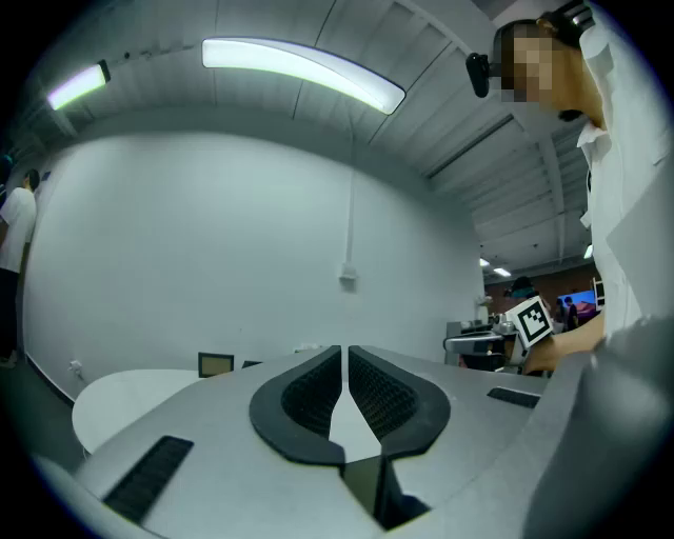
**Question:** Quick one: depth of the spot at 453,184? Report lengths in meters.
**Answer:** The spot at 453,184 sits about 1.332 meters away.

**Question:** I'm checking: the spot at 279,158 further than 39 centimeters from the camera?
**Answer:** Yes.

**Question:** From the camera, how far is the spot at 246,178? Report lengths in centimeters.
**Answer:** Approximately 81.2 centimeters.

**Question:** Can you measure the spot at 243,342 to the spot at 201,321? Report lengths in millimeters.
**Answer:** I'd say 231 millimeters.

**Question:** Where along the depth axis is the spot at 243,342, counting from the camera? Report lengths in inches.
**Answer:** It's roughly 25.9 inches from the lens.

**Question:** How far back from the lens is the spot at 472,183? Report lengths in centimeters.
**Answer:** Around 142.6 centimeters.

